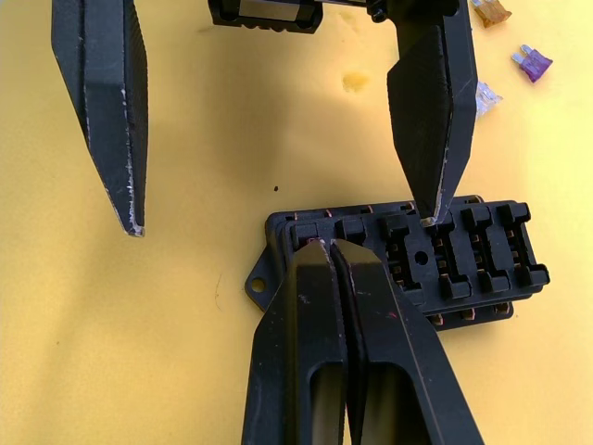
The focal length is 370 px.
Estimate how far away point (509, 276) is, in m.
0.13
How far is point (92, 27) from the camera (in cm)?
7.8
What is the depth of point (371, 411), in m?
0.06
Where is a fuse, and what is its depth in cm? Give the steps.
Pixel: (534, 64)
Endpoints: (522, 53), (544, 72)
Size in pixels = √((544 - 522)² + (72 - 53)²) = 29 px
Physical size ≈ 1.5 cm
Distance = focal length × physical size / size in pixels = 370 × 1.5 / 29 = 19.1 cm
